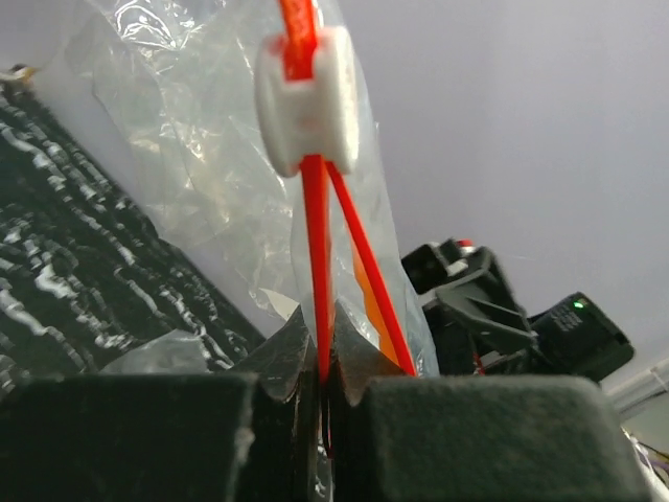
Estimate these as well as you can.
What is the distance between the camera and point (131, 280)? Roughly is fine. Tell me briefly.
Somewhere near 51 cm.
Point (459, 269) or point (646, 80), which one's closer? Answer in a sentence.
I'd say point (459, 269).
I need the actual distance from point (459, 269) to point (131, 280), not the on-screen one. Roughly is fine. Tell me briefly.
Roughly 39 cm in a straight line.
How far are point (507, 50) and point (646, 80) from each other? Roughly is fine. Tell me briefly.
Looks like 20 cm.
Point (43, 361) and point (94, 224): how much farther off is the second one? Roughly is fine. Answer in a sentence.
Depth difference is 17 cm.
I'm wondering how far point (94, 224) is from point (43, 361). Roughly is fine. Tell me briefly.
Roughly 22 cm.
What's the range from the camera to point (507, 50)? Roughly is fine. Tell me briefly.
About 57 cm.
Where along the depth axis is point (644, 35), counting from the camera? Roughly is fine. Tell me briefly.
Depth: 55 cm.
